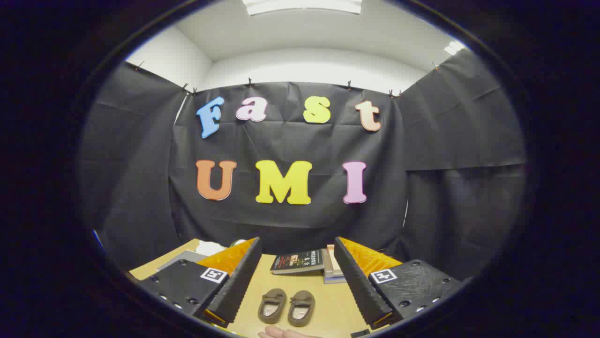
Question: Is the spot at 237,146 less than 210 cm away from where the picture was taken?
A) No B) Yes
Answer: B

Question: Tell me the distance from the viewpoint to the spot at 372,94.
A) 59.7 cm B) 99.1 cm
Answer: B

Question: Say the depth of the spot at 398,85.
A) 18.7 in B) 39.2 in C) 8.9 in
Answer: B

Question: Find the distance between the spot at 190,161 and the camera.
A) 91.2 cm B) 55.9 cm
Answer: A

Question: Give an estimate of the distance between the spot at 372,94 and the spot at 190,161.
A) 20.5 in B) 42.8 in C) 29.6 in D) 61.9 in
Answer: D

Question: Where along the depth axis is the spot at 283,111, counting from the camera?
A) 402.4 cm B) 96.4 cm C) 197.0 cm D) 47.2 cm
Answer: B

